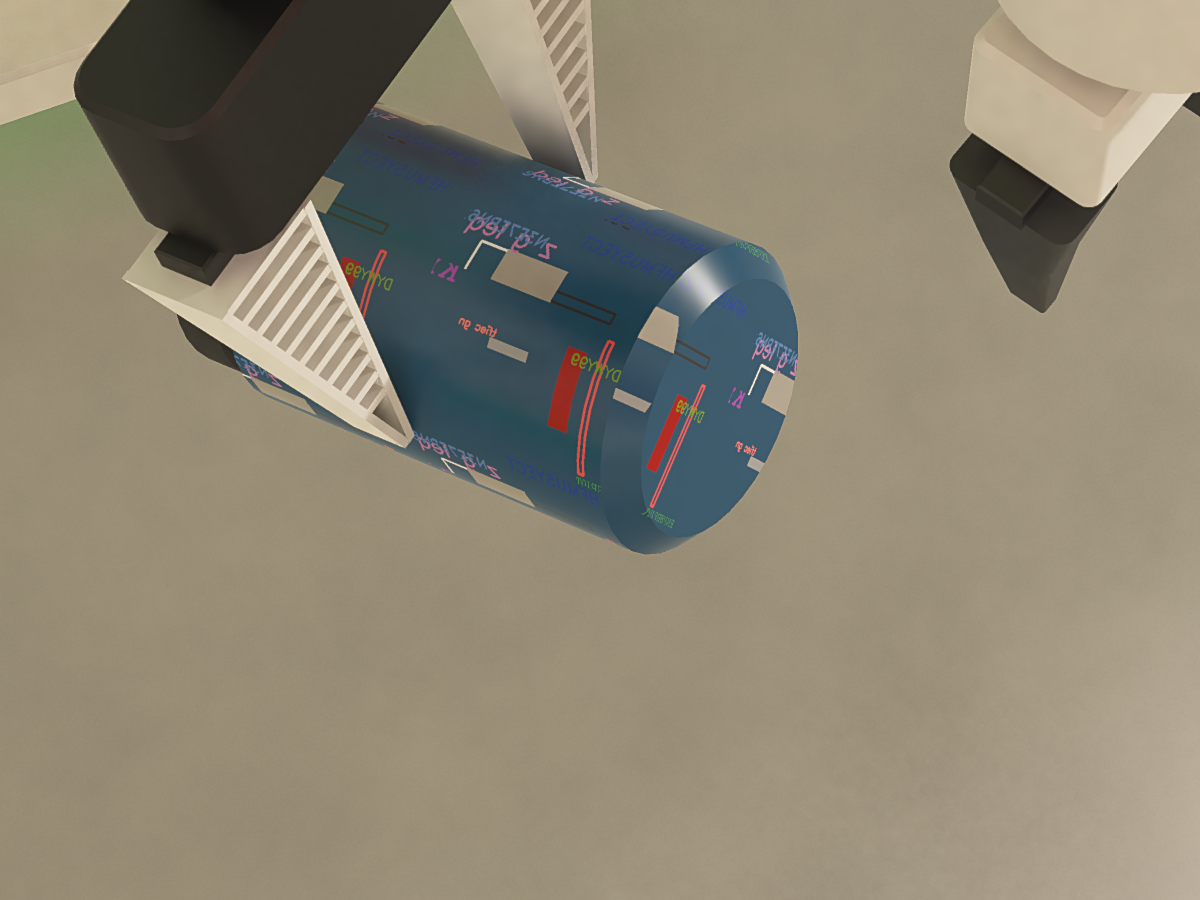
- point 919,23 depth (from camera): 202 cm
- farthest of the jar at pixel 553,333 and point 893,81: point 893,81
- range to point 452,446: 104 cm
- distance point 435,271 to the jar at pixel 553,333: 3 cm
